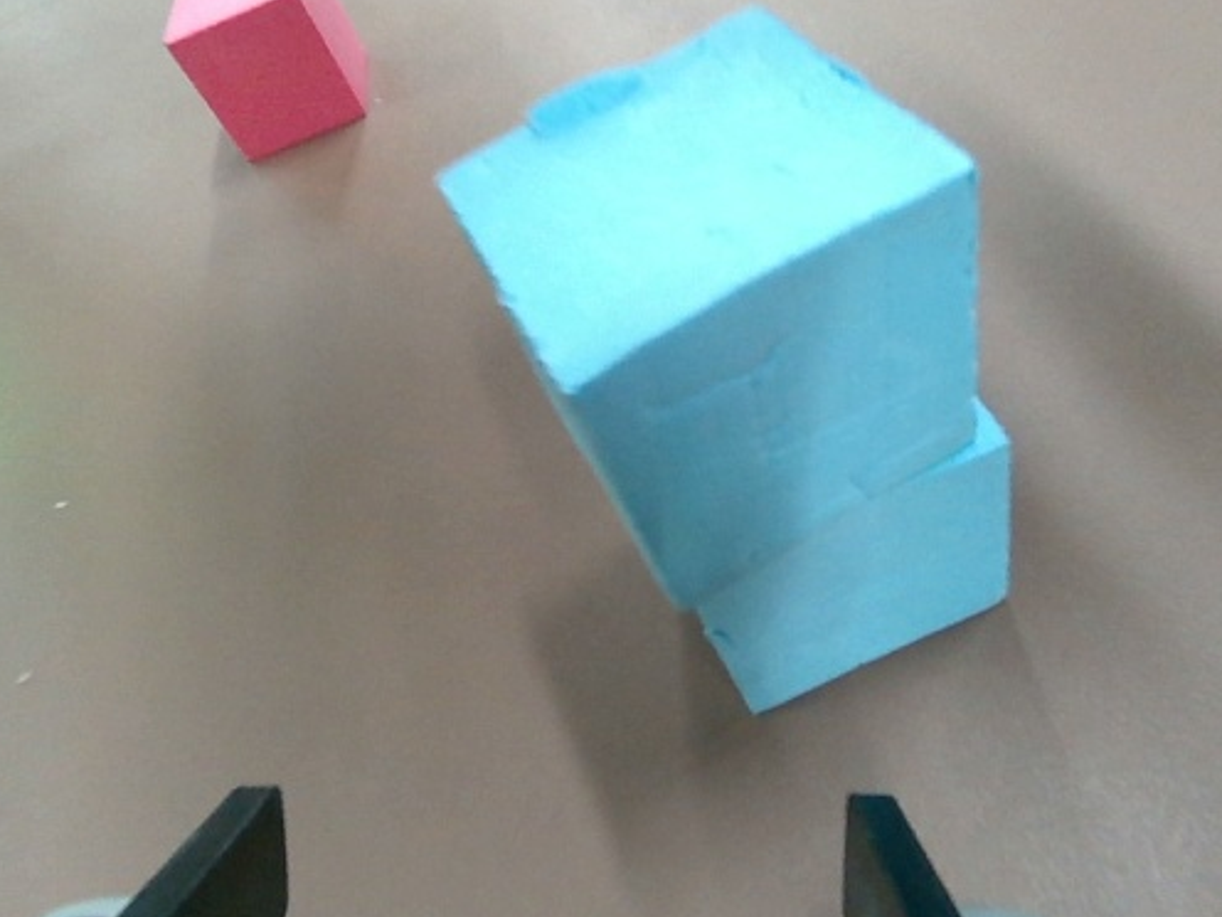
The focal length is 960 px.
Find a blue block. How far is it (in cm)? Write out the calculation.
Pixel: (907, 563)
Edges: (737, 681), (1008, 488)
Size in the image = √((1008 - 737)² + (681 - 488)²) = 333 px
Physical size ≈ 6.5 cm
Distance from the camera = focal length · physical size / size in the image = 960 · 6.5 / 333 = 18.7 cm
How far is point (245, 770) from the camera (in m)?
0.242
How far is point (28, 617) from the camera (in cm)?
29.9
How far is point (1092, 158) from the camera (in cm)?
28.1
